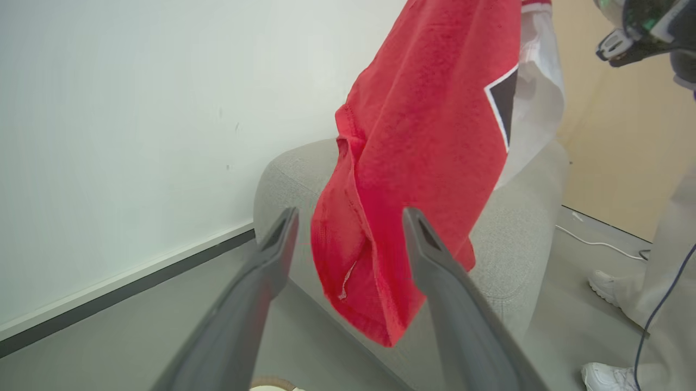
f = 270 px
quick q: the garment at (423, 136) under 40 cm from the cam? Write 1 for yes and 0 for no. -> 1
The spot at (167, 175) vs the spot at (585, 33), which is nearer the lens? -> the spot at (167, 175)
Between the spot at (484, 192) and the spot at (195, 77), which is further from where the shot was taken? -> the spot at (195, 77)
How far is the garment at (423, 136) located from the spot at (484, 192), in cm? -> 5.4 cm
